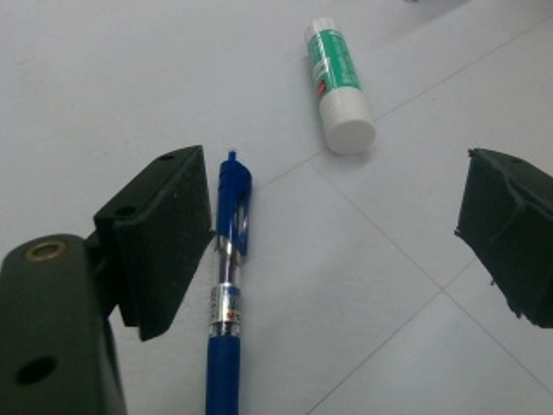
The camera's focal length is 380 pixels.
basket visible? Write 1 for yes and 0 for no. 0
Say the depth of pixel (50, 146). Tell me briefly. Approximately 21.1 centimetres.
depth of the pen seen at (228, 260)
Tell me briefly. It's 15.8 centimetres away.
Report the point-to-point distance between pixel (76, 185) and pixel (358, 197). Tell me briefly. The distance is about 13.9 centimetres.
